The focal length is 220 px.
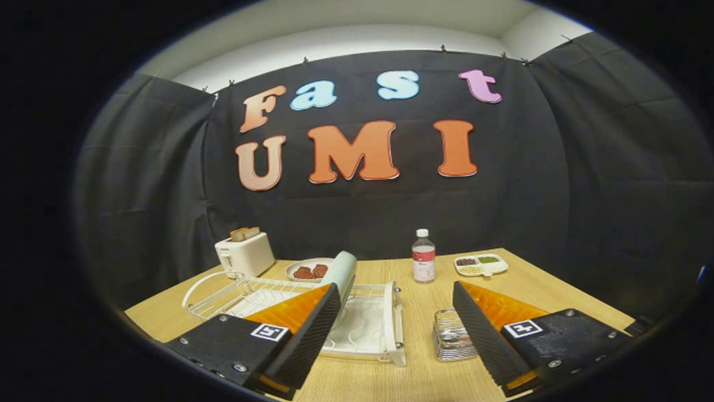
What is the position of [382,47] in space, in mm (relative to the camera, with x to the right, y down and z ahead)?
(82, -822, 798)

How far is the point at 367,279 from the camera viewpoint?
0.607 m

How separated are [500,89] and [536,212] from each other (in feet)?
1.973

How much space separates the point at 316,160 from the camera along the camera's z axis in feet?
2.698

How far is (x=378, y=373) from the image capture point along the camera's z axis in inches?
8.99

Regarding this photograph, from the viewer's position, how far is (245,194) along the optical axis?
90.1 centimetres

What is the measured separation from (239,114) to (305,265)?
84.0 centimetres

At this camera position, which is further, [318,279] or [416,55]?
[416,55]

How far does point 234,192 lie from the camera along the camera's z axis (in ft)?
3.002

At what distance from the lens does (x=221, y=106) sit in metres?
0.913

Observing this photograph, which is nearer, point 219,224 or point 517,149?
point 517,149

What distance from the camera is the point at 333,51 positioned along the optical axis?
84.9 cm

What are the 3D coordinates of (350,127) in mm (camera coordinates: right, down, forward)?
(-29, -313, 790)

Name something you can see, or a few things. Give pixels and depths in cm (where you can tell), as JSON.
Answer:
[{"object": "white wire dish rack", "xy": [369, 327]}, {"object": "divided white dish", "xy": [481, 265], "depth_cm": 56.2}, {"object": "small wire basket", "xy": [452, 337]}, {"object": "pale plate", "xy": [341, 270]}, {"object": "white toaster", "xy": [244, 254], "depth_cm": 61.6}, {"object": "clear bottle", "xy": [423, 256]}]

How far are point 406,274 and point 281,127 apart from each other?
2.594 feet

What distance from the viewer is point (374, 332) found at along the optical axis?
1.115ft

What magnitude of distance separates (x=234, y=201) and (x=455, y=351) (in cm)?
101.5
